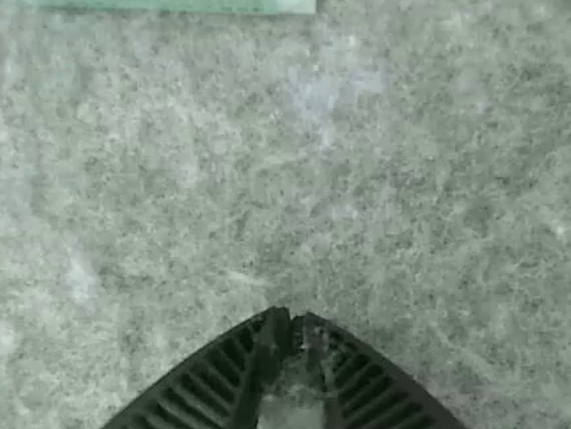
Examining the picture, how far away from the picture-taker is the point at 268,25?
12.5 centimetres

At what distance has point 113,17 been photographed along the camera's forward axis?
12.8cm

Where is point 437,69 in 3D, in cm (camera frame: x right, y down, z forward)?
(3.1, -2.9, 12.1)

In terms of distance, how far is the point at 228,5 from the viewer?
122 millimetres

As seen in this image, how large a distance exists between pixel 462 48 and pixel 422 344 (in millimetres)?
61

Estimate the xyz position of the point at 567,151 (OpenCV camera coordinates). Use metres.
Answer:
(0.057, -0.013, 0.118)

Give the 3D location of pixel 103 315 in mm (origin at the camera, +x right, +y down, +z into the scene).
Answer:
(-38, 21, 129)

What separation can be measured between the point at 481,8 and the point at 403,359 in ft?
0.240

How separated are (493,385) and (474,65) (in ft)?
0.214

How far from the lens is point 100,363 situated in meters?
0.129

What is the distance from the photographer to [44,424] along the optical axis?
13.0 cm

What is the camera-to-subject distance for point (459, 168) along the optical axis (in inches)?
4.74

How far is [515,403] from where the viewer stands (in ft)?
0.388

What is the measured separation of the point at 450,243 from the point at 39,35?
94 mm

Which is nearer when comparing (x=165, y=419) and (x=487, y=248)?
(x=165, y=419)

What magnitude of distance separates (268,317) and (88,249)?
0.134 ft

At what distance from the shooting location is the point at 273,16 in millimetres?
125

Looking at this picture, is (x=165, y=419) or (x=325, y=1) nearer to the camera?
(x=165, y=419)

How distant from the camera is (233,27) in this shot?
0.413 ft
